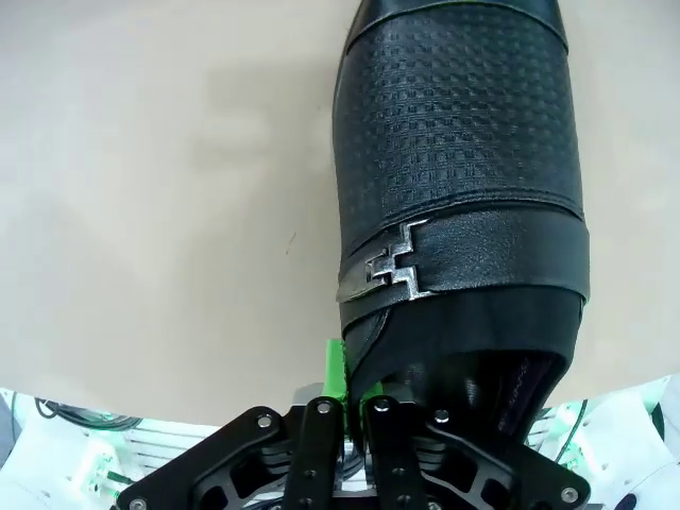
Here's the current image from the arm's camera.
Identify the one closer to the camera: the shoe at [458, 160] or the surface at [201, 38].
The shoe at [458, 160]
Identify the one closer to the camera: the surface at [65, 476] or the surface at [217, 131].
The surface at [217, 131]
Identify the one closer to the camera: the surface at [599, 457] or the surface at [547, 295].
The surface at [547, 295]
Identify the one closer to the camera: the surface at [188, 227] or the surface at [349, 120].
The surface at [349, 120]
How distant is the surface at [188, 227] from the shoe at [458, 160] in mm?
130 mm
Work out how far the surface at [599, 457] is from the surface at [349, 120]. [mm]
525 mm
